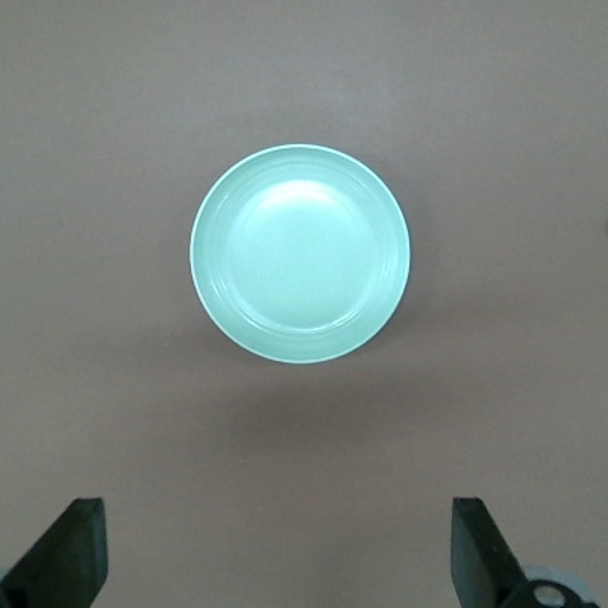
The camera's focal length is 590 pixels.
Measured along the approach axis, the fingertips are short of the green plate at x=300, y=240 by 39.0 cm.
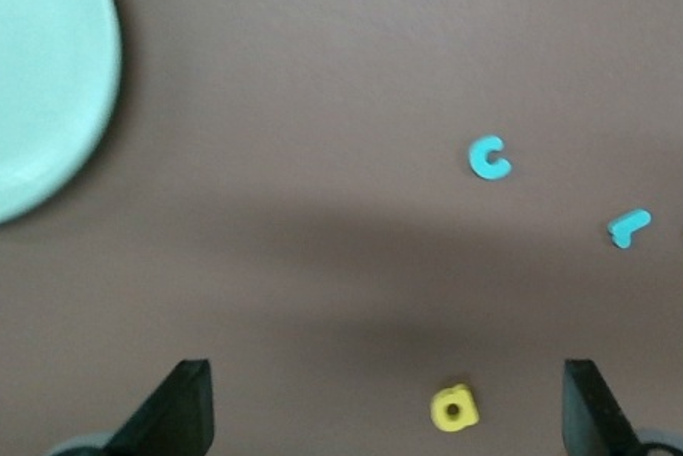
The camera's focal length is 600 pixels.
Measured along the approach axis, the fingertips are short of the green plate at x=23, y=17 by 16.9 cm.
